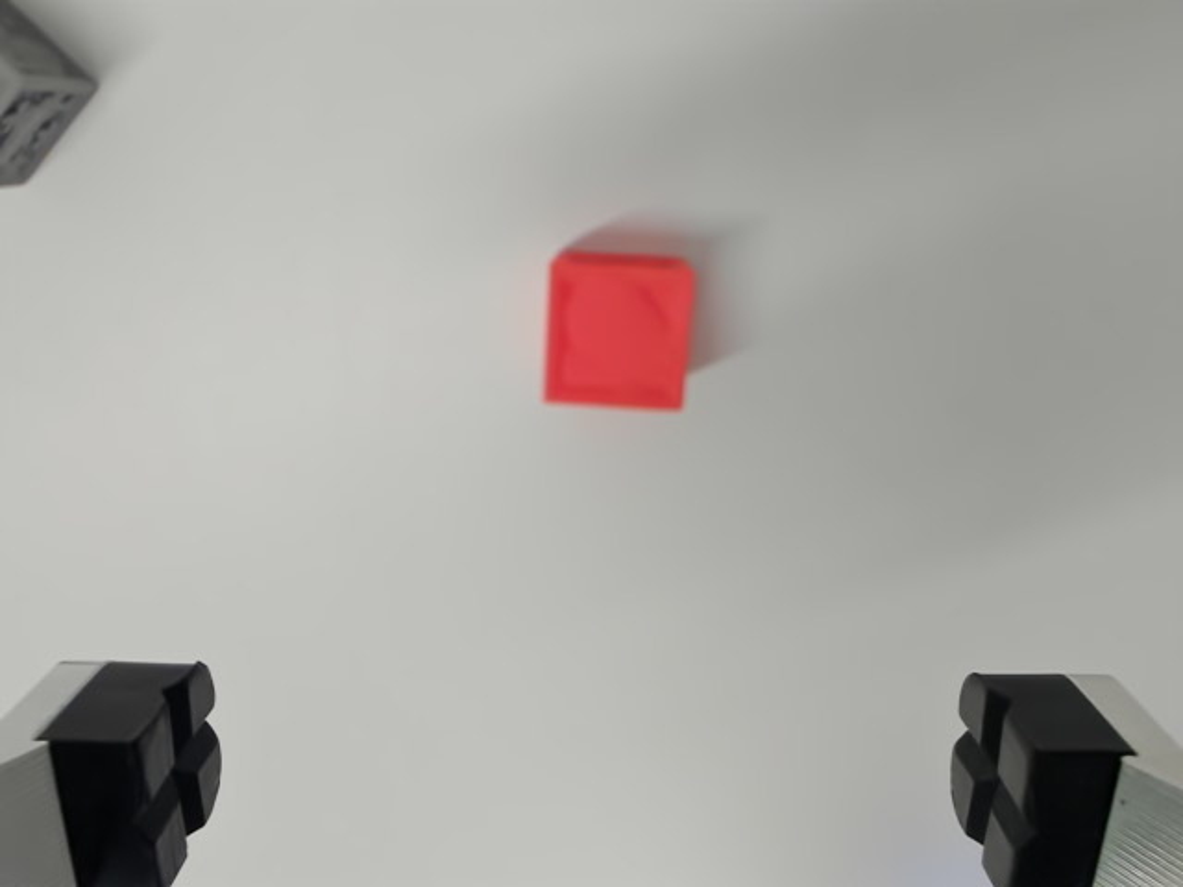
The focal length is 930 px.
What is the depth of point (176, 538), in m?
0.430
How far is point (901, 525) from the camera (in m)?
0.423
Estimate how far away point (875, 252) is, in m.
0.388
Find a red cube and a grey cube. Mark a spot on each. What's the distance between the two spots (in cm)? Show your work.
Red cube: pixel (621, 309), depth ≈ 34.8 cm
Grey cube: pixel (47, 87), depth ≈ 34.5 cm
Difference in the image plane ≈ 22.5 cm
Depth difference = 34.8 − 34.5 = 0.3 cm
Straight-line distance = √(difference in the image plane² + depth difference²) = √(22.5² + 0.3²) = 22.5 cm
